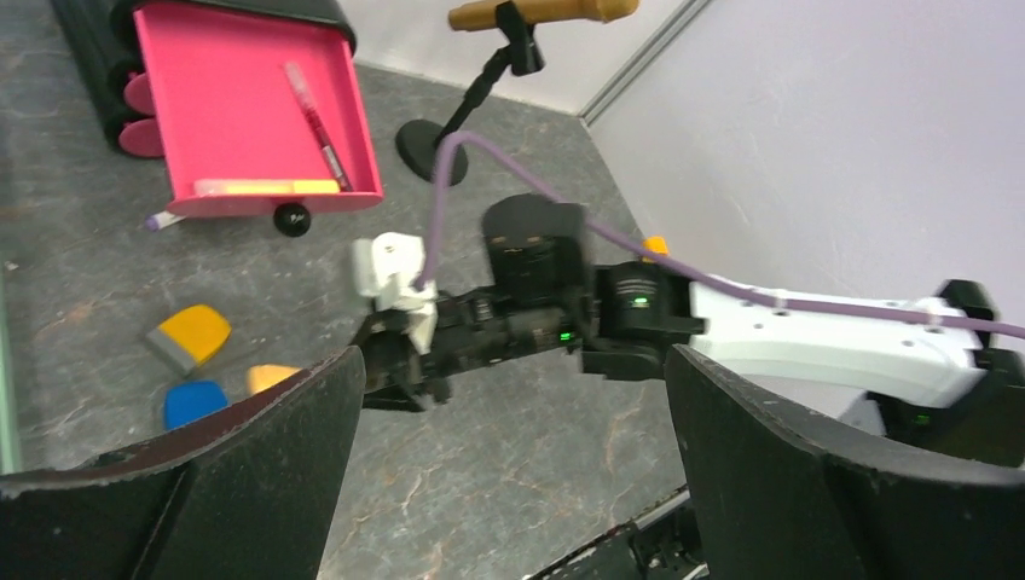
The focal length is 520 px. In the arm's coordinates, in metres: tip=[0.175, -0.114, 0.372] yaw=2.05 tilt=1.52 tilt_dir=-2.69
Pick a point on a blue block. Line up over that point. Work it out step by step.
Blue block: at (197, 399)
Where the gripper would land: (246, 553)
Offset right in the image ≈ -0.070 m
Offset up in the image ≈ 0.100 m
Image right, in the arm's axes = (cos(yaw), sin(yaw)) = (cos(2.05), sin(2.05)) = (-0.461, 0.887)
Image up, in the arm's axes = (-sin(yaw), cos(yaw)) = (-0.887, -0.461)
Move = offset right · image right + offset up · image up = -0.070 · (-0.461, 0.887) + 0.100 · (-0.887, -0.461) = (-0.056, -0.108) m
Goal = tip + move = (0.175, -0.114) + (-0.056, -0.108) = (0.119, -0.222) m
Length of the move = √((-0.056)² + (-0.108)²) = 0.122 m
Lined up before moving (within 0.02 m)? 0.122 ≥ 0.02, so no
